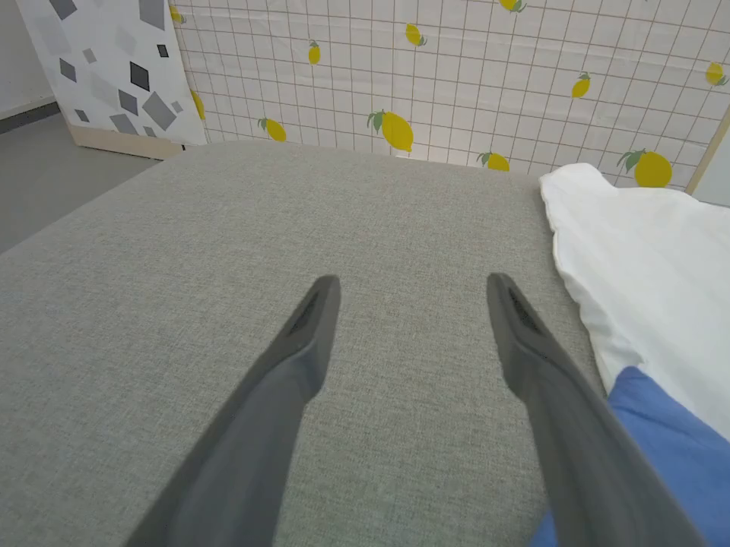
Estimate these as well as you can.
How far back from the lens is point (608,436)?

About 70 millimeters.

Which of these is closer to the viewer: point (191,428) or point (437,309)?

Point (191,428).

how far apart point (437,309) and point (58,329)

About 230 millimeters.

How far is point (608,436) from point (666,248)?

About 284 millimeters.

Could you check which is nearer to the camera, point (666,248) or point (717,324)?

Point (717,324).

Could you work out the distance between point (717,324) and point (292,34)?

About 951 millimeters.

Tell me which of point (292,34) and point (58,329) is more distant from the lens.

Point (292,34).

